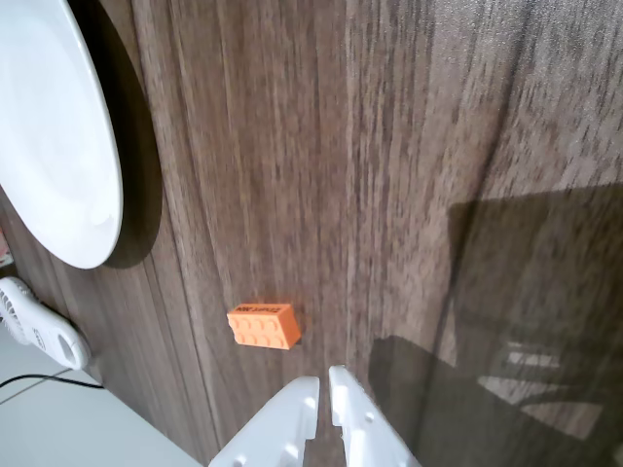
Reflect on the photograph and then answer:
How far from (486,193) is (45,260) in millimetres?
401

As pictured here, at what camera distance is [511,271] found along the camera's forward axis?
0.318ft

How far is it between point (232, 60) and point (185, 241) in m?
0.097

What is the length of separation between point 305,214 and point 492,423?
99 mm

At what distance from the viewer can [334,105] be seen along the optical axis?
110 millimetres

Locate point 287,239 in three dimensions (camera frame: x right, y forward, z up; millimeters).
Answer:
(1, 144, 7)

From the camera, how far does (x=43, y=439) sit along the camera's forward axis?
14.38 inches

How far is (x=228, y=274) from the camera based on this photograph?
177 millimetres

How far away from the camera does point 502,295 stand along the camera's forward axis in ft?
0.330

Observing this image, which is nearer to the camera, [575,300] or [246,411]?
[575,300]

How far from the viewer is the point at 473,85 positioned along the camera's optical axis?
0.284 feet

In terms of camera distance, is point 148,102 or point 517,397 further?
point 148,102

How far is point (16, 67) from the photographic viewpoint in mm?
217

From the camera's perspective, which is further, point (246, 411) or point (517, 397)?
point (246, 411)

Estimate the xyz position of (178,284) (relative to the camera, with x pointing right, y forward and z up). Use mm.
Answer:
(-66, 210, -18)

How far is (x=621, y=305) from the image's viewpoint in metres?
0.084

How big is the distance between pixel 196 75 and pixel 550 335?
155 mm

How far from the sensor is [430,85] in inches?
3.63

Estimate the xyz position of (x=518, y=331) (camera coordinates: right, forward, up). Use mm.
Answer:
(70, 102, -23)

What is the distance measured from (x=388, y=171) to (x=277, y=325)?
3.19 inches

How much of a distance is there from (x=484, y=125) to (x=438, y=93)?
15 mm

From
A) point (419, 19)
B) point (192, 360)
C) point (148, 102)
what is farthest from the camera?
point (192, 360)

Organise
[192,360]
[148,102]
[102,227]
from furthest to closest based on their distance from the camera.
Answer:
1. [192,360]
2. [102,227]
3. [148,102]
